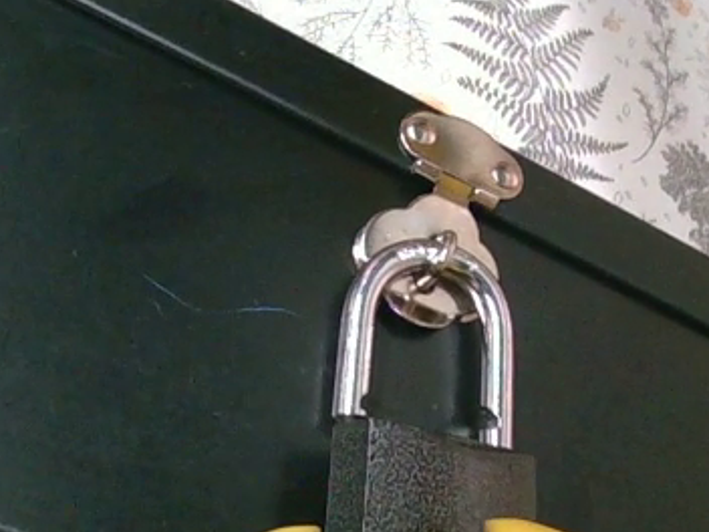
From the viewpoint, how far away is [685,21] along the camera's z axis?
473 mm

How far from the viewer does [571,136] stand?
0.40 meters

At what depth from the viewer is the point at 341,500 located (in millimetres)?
96

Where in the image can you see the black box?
(43,220)

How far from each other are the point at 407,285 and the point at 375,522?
4.3 centimetres

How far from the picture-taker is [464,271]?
12.5cm

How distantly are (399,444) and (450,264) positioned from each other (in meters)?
0.04

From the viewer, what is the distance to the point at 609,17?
0.45m

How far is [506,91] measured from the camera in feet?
1.30

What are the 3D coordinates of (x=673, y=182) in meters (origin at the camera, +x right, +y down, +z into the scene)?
(0.171, -0.045, 0.413)

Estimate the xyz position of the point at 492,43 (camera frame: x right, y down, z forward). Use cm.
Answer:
(7.2, -11.6, 40.5)

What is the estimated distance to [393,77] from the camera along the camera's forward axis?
0.37m

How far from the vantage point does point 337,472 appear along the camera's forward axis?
98mm

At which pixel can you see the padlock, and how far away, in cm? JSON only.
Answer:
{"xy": [428, 504], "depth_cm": 9.7}
